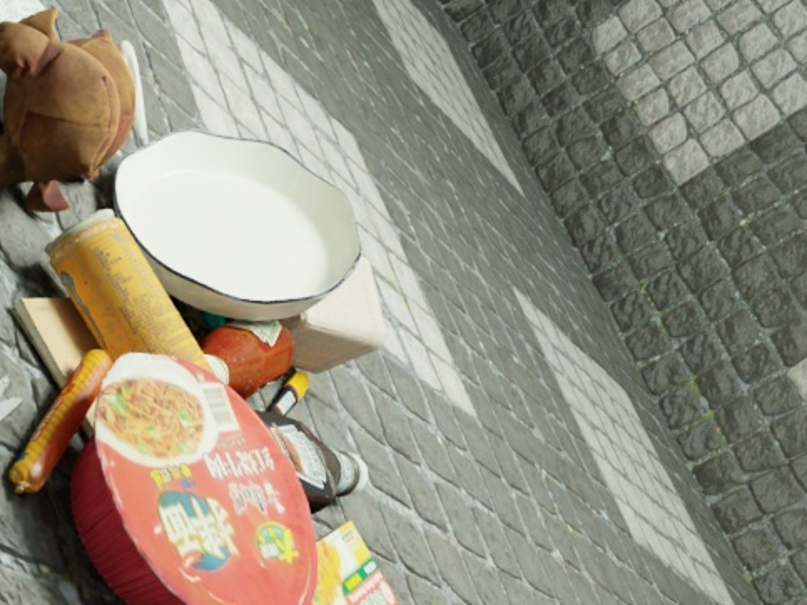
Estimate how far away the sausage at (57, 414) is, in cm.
93.6
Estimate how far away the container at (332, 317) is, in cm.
133.4
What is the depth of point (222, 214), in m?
1.216
